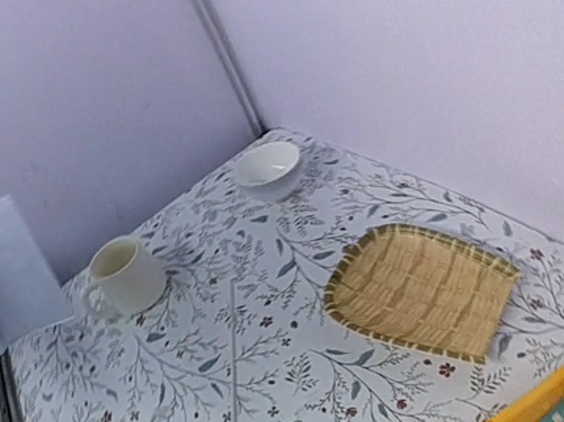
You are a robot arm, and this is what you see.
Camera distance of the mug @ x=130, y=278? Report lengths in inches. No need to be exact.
About 25 in.
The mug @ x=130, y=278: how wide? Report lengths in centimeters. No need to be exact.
About 12 cm.
